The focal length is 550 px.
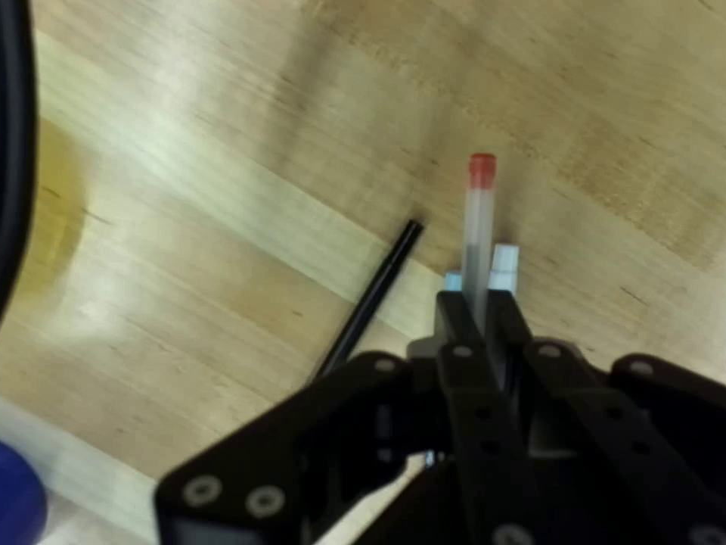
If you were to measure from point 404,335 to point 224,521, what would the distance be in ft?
0.454

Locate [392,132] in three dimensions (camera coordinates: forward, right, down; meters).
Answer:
(0.199, 0.011, -0.050)

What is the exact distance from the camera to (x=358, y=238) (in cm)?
20.7

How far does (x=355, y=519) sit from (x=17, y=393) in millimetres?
145

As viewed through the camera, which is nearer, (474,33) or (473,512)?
(473,512)

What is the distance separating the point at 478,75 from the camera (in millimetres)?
193

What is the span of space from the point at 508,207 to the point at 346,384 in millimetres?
116

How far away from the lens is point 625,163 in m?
0.197

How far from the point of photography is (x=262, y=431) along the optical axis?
0.098m

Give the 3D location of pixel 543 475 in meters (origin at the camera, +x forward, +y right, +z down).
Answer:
(0.089, 0.029, 0.033)

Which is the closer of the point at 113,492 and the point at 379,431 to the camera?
the point at 379,431

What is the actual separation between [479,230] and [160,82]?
0.412 ft

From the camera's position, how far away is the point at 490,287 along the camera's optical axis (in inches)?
7.84

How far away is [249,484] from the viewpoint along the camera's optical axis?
0.086 metres

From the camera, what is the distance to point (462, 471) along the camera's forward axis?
0.271 ft

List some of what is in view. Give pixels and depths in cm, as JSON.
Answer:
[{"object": "thin black rod", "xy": [378, 291], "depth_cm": 20.5}, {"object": "red pen", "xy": [478, 228], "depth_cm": 16.2}, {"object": "wooden tabletop", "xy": [650, 114], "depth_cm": 19.3}]

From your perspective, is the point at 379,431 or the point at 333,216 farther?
the point at 333,216

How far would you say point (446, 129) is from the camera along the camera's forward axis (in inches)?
7.77
